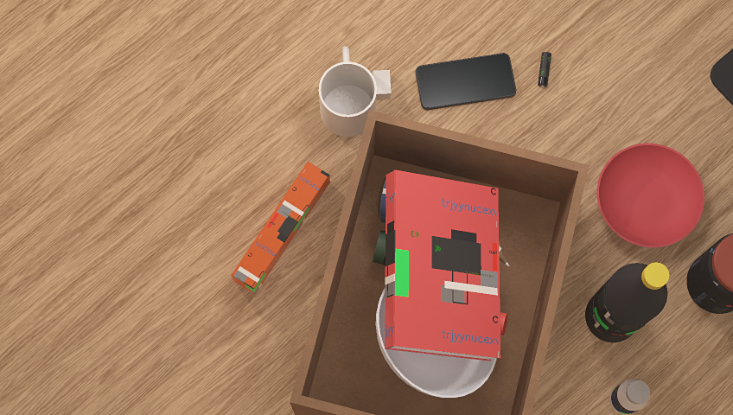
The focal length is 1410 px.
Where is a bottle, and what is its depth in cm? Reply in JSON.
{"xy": [627, 301], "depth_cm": 176.8}
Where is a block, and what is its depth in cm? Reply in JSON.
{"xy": [382, 83], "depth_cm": 203.9}
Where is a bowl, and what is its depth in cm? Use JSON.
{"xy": [650, 194], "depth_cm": 201.9}
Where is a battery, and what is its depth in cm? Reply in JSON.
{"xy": [544, 69], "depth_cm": 205.2}
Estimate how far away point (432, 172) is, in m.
2.02
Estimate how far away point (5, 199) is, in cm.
201.3
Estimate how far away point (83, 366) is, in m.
1.96
